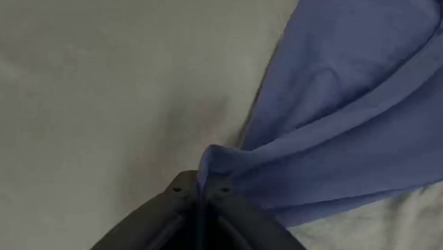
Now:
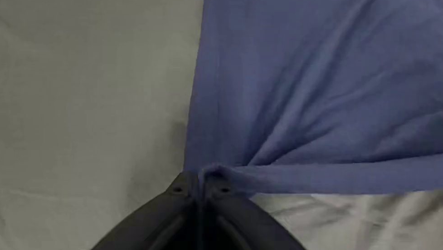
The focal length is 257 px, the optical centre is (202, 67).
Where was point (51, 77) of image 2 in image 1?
[36, 110]
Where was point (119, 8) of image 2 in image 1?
[115, 23]
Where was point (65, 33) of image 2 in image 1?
[51, 53]
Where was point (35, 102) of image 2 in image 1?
[18, 141]
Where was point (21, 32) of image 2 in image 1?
[4, 48]
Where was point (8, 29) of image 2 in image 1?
out of view
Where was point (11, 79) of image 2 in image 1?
out of view
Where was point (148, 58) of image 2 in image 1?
[150, 96]
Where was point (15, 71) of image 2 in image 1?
out of view
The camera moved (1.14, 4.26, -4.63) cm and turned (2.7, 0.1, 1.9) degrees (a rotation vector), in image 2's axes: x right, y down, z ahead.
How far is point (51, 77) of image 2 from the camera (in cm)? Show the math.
Same point in image 1: (36, 110)
Lens distortion: too large to triangulate
Estimated depth ≈ 24.0 cm
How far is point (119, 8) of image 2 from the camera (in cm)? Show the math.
Same point in image 1: (115, 23)
Lens distortion: too large to triangulate
Estimated depth ≈ 30.3 cm
